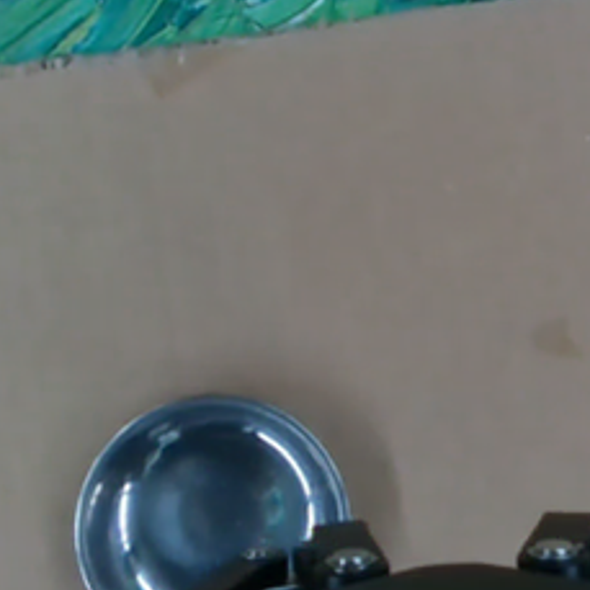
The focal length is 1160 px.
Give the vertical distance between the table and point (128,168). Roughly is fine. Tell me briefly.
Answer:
Point (128,168) is 0 centimeters above the table.
